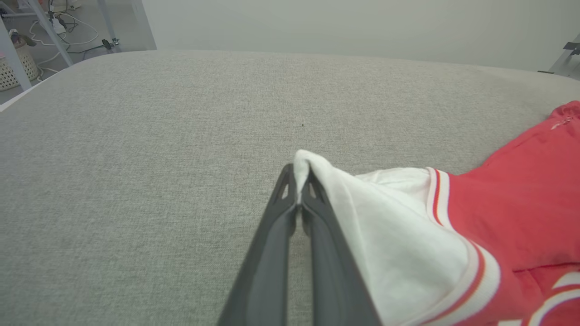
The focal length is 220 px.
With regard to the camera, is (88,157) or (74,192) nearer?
(74,192)

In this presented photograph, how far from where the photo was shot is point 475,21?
0.540m

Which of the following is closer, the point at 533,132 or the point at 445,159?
the point at 445,159

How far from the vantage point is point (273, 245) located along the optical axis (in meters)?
0.065

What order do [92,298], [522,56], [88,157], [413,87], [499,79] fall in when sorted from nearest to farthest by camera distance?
[92,298] < [88,157] < [413,87] < [499,79] < [522,56]

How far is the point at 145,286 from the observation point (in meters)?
0.128

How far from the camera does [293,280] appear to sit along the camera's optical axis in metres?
0.133

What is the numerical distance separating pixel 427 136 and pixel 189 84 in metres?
0.280

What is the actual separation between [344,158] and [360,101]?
9.9 centimetres

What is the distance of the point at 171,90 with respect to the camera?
26.3 centimetres

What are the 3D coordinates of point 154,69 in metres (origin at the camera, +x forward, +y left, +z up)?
(0.304, 0.189, 0.121)

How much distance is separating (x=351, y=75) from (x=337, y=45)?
33.4 cm

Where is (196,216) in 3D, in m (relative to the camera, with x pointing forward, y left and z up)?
(0.157, 0.066, -0.044)

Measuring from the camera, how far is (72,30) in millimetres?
1402

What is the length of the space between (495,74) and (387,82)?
25.7cm

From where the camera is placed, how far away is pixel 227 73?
0.300 metres

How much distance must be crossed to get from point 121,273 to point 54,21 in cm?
210.0

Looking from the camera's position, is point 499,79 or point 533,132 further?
point 499,79

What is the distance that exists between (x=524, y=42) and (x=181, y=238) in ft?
3.010

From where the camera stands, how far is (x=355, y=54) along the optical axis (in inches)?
23.86

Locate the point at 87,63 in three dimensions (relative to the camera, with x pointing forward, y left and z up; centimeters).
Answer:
(33.4, 31.8, 14.5)

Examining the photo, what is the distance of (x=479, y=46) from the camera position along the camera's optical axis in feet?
1.922

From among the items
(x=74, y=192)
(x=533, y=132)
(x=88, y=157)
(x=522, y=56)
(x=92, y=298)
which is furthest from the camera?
(x=522, y=56)
